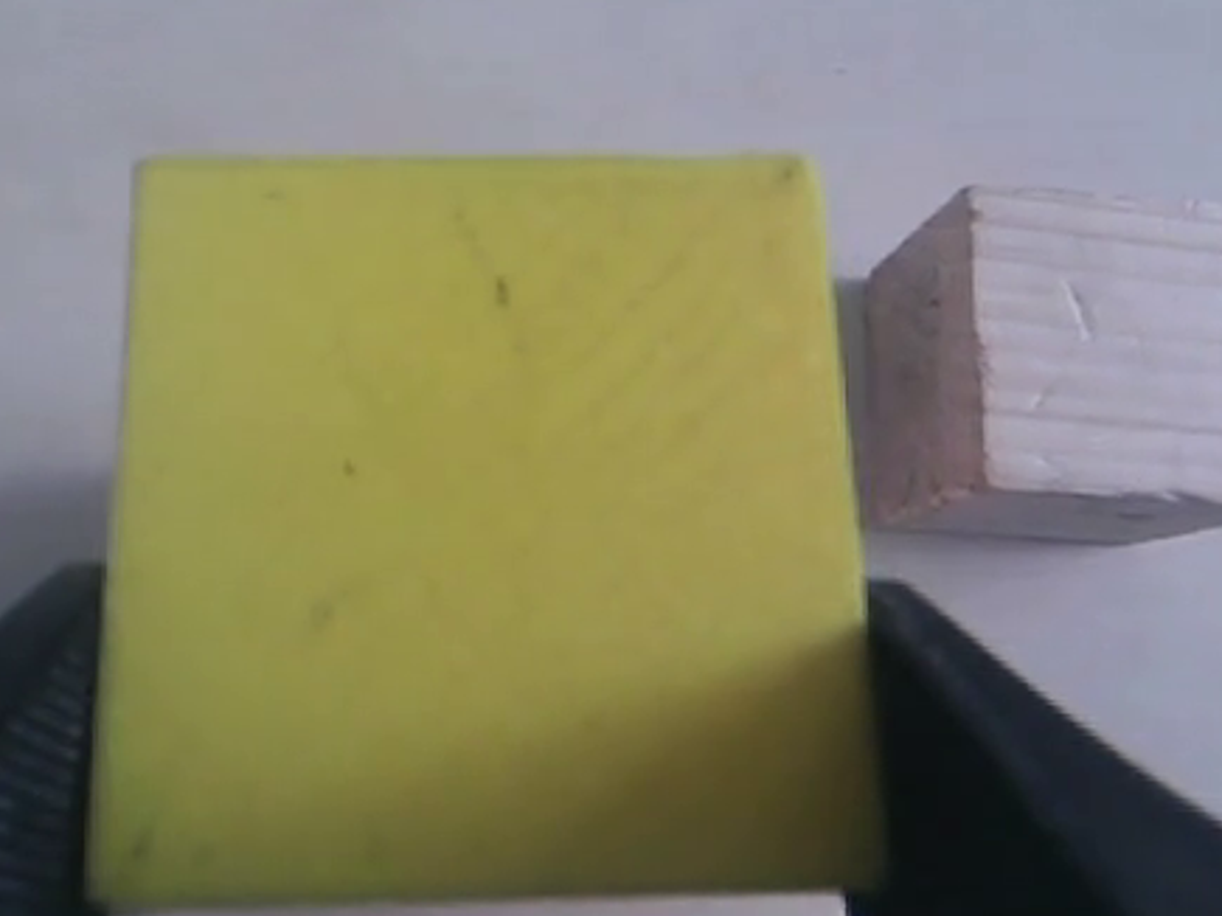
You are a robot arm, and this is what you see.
the bright yellow cube at x=484, y=580 width estimate (cm)	5.3
the large cube at x=1080, y=355 or the bright yellow cube at x=484, y=580 nearer camera	bright yellow cube
